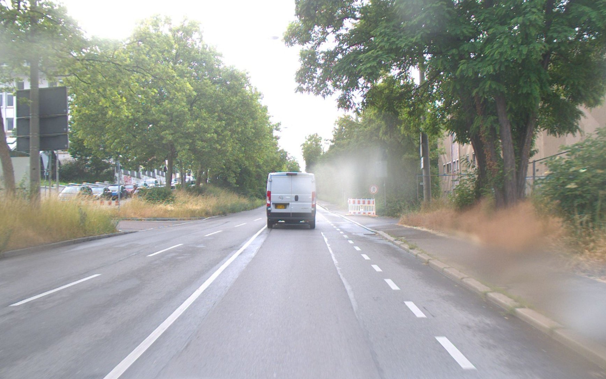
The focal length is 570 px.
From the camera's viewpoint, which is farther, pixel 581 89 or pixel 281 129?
pixel 281 129

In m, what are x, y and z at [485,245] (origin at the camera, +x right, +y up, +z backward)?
(4.39, -1.29, -13.49)

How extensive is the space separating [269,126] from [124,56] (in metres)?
43.3

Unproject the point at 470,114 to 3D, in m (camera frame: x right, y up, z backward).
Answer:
(5.19, 2.22, -17.36)

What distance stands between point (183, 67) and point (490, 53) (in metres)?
27.1

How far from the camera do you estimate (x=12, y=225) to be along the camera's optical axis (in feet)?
50.2

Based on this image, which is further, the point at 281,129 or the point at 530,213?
the point at 281,129

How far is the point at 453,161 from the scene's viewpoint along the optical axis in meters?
60.6

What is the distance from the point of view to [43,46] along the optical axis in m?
16.0

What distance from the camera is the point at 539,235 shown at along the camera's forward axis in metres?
12.3

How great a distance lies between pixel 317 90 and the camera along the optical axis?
61.7ft

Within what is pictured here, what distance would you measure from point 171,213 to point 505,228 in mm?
22837

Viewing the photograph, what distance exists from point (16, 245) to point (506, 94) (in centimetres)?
1393

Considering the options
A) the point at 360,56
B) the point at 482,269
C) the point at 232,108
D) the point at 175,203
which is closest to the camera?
the point at 482,269

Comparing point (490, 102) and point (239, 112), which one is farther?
point (239, 112)

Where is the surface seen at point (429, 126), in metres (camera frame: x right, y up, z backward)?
(5.49, 2.61, -24.35)

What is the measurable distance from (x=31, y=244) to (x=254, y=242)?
605cm

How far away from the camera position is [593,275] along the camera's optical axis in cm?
891

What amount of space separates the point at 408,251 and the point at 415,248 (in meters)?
0.25

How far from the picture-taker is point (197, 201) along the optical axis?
37.3m

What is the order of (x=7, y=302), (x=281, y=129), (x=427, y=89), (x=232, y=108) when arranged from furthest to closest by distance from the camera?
(x=281, y=129) → (x=232, y=108) → (x=427, y=89) → (x=7, y=302)

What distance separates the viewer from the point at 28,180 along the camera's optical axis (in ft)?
60.6

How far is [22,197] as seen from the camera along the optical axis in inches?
682
